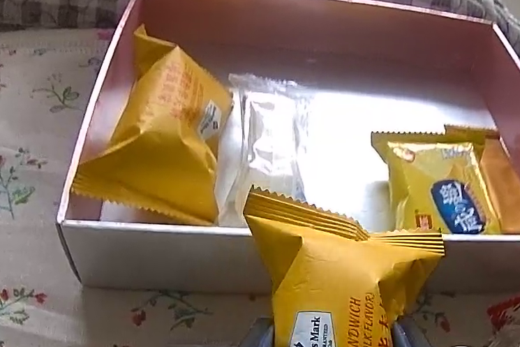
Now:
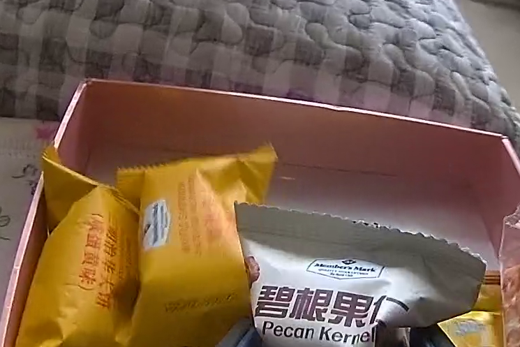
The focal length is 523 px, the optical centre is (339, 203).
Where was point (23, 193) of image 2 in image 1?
[89, 76]
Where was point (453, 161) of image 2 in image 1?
[451, 46]
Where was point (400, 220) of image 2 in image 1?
[408, 97]
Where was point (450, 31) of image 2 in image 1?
out of view
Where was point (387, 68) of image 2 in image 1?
out of view
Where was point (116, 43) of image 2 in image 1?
out of view
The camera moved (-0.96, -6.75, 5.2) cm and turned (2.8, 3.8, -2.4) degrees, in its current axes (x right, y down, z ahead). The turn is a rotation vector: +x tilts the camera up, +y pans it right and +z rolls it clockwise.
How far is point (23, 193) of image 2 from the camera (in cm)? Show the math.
Match in image 1: (89, 76)
Lens distortion: too large to triangulate
Depth ≈ 23.6 cm
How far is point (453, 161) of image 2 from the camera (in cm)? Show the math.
Match in image 1: (451, 46)
Lens distortion: too large to triangulate
Depth ≈ 31.9 cm
